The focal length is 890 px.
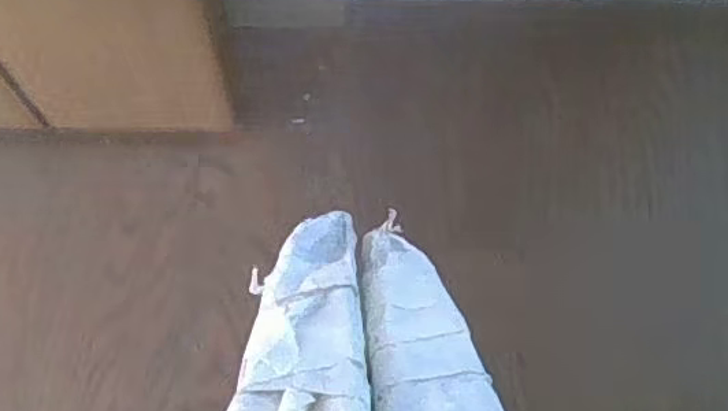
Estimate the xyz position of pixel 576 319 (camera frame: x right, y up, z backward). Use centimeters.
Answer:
(16.5, -9.1, -72.0)

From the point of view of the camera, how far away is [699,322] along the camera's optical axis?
72.4cm

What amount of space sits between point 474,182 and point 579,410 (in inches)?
7.81

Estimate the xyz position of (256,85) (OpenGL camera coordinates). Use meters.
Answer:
(-0.093, 0.101, -0.765)

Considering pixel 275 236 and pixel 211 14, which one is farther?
pixel 275 236

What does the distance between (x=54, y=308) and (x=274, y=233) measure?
0.190 m

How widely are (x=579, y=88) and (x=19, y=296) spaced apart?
1.622 feet

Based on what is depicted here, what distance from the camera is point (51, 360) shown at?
0.687m

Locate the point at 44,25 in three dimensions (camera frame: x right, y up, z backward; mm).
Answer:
(-202, 113, -555)

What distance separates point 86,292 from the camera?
0.705 metres

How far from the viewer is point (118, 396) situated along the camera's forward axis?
681mm

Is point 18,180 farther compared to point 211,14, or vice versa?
point 18,180

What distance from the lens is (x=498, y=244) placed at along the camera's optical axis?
0.734 meters

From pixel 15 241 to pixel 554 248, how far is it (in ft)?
1.444

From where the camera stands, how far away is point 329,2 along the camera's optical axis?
75.5 centimetres

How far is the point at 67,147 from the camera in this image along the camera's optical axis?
2.430ft

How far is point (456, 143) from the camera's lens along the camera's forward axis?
0.758 meters

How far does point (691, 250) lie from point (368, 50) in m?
0.309

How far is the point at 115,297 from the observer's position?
70.5cm

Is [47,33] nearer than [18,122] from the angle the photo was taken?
Yes

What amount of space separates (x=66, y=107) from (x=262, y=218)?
0.583 feet
